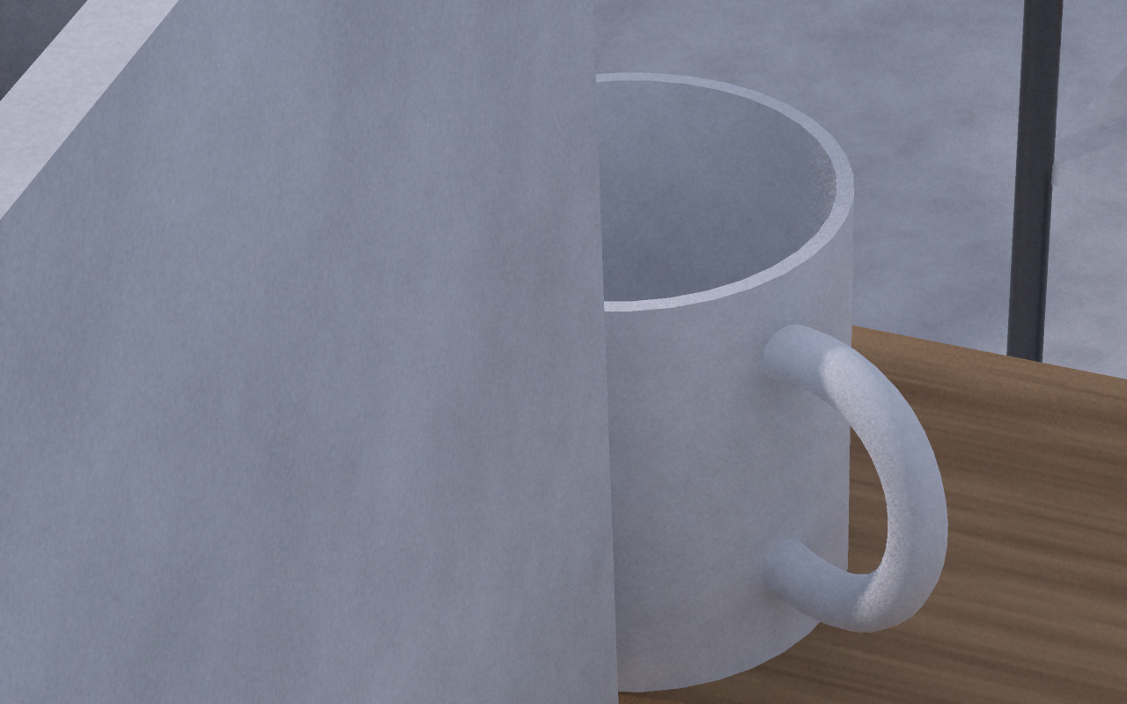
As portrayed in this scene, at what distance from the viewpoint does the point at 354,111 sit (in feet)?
1.188

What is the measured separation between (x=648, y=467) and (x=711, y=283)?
7.6 centimetres

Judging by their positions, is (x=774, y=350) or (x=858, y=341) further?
(x=858, y=341)

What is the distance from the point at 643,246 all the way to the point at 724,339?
80 mm

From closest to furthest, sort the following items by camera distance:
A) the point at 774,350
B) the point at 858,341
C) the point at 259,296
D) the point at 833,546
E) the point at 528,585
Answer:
the point at 259,296 → the point at 528,585 → the point at 774,350 → the point at 833,546 → the point at 858,341

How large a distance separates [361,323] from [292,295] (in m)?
0.026

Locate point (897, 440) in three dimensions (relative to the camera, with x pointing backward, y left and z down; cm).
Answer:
(-50.8, -5.4, 1.4)

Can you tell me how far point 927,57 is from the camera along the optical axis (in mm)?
2484

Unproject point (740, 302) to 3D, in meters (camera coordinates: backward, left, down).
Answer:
(-0.516, -0.029, -0.008)

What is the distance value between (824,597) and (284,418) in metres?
0.205

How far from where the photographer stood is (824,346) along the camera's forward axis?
20.33 inches

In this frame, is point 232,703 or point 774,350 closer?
point 232,703

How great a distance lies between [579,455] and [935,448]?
14.4cm

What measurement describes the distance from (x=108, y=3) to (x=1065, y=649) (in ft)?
0.989

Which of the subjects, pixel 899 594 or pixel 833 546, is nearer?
pixel 899 594

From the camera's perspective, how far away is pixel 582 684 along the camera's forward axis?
509 millimetres

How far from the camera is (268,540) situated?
1.153ft

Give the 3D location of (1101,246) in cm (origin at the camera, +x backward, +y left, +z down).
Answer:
(-224.1, -38.6, -7.6)

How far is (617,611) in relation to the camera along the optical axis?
0.546 metres

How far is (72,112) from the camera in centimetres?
28.9

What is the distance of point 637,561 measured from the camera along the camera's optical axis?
54.0 cm

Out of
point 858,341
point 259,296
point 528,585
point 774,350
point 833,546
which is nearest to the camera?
point 259,296

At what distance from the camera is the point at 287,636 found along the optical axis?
362 millimetres
